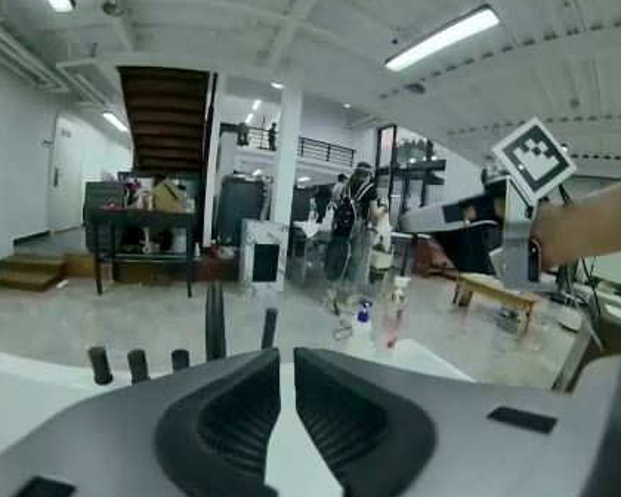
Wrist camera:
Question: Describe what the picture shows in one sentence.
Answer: A gripper with dark, ribbed fingers points over a white surface with two pump bottles, in a large room where a person with a backpack stands in the background.

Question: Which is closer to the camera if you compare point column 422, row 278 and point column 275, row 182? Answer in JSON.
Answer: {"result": "point column 275, row 182"}

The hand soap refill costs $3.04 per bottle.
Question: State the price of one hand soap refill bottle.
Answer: $3.04 per bottle

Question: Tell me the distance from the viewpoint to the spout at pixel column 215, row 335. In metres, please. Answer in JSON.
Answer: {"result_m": 0.28}

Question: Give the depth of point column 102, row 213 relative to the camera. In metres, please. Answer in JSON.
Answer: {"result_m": 1.47}

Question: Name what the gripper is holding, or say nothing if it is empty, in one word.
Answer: Nothing

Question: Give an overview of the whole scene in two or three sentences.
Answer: The view looks out from a gripper over a white tabletop with pump bottles and several dark upright pegs or handles. On the right, an arm extends into view beside a second device carrying a square black-and-white marker. Behind them is a spacious white room with a shiny floor, a dark table piled with items, a staircase, a wooden bench and an upper balcony with railings.

